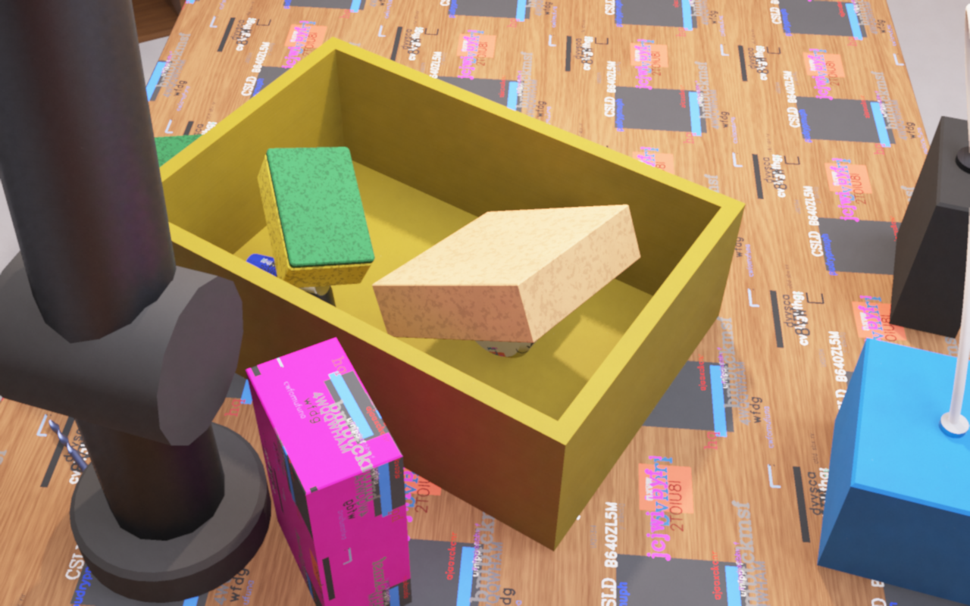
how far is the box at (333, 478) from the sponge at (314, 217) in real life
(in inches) 10.9 inches
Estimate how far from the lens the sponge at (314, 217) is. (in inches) 33.3 inches
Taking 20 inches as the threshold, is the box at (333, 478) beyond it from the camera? yes
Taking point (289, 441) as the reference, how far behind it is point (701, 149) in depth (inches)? 17.1 inches
